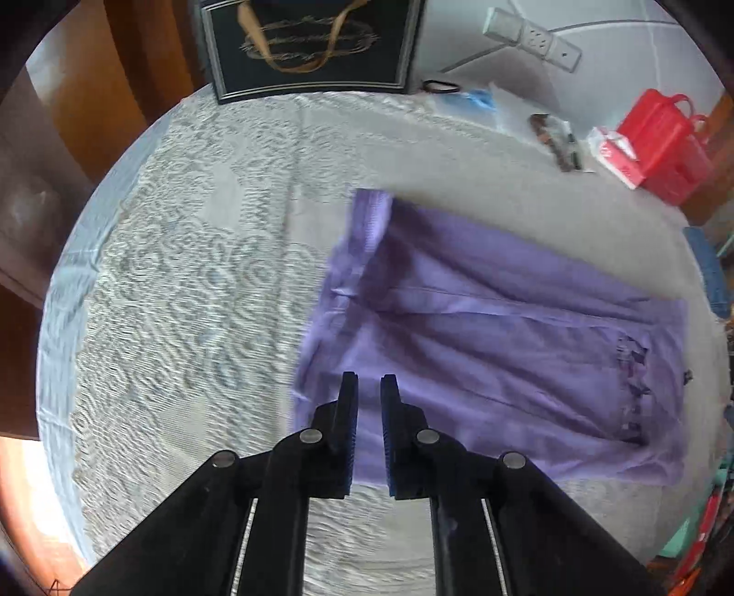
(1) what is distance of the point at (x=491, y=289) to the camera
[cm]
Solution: 21 centimeters
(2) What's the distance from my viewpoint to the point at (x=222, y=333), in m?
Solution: 0.19 meters
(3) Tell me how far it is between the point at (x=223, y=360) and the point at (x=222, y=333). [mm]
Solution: 20 millimeters
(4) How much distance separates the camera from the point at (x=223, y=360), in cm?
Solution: 18 centimeters
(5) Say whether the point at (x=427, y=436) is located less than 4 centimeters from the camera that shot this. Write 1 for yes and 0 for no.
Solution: 0
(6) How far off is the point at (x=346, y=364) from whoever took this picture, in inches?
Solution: 7 inches
